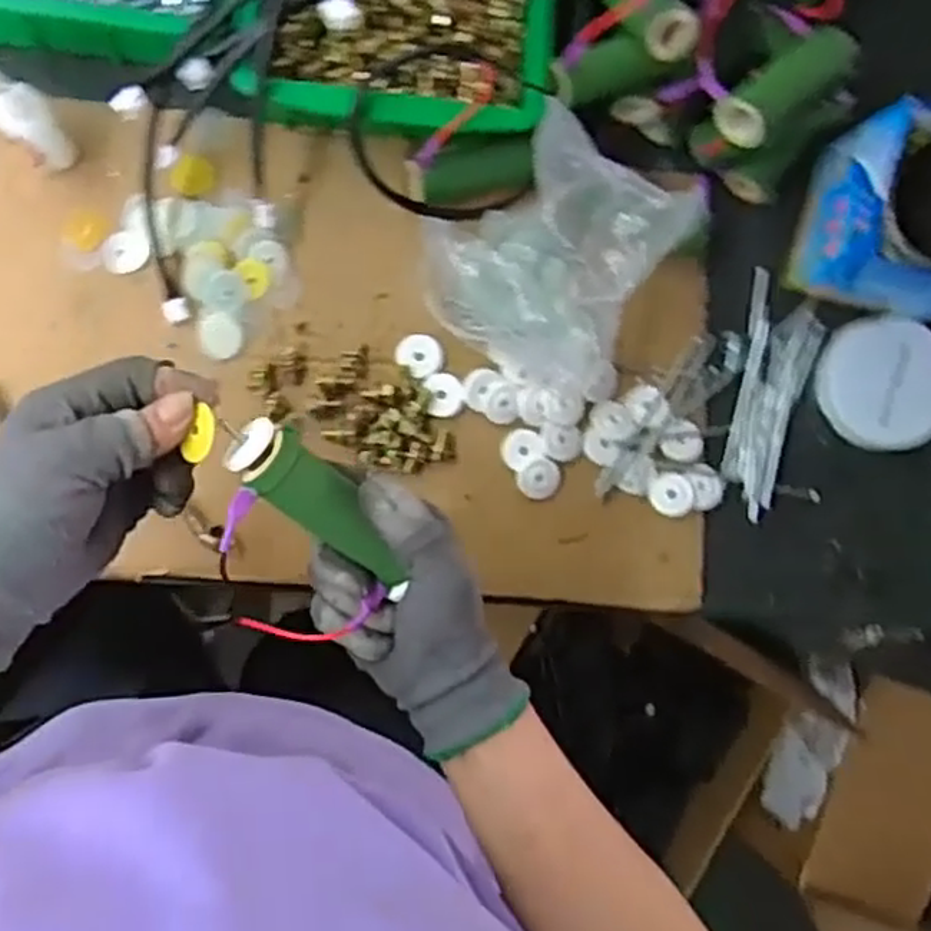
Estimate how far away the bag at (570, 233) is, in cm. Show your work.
Endpoints: (580, 122), (453, 334)
Real size: about 14.9 cm
Size in pixels = sqrt((580 - 453)^2 + (334 - 122)^2) = 247 px
Focal length: about 910 px
Distance = focal length * real size / size in pixels = 910 * 14.9 / 247 = 54.9 cm
